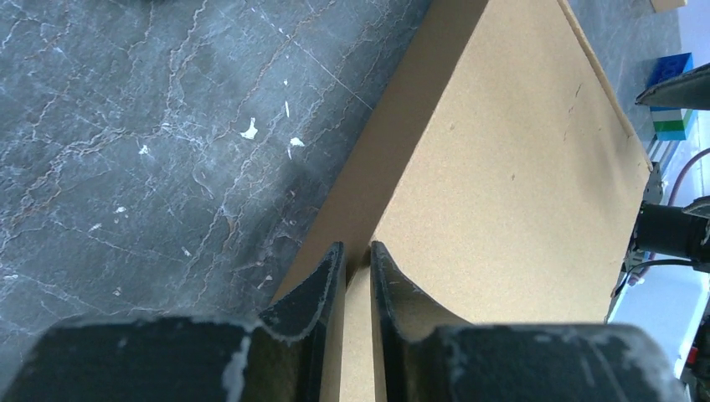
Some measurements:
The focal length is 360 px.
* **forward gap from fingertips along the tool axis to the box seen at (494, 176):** 2.0 in.
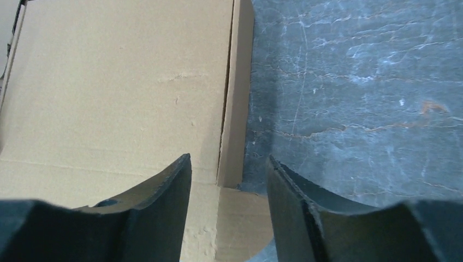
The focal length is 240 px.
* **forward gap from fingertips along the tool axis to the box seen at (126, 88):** 3.1 in.
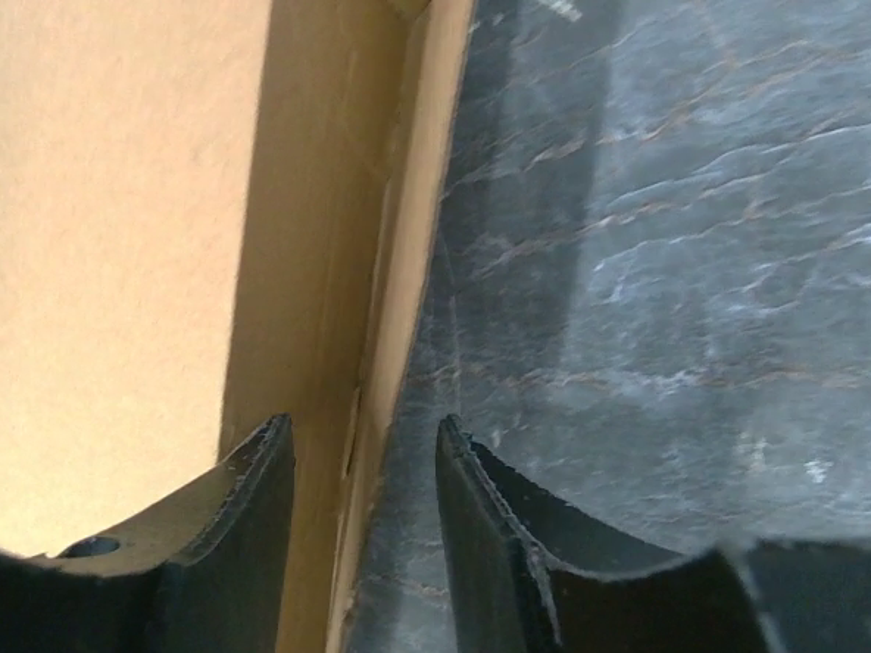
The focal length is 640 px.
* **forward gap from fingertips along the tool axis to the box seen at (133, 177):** 1.7 in.
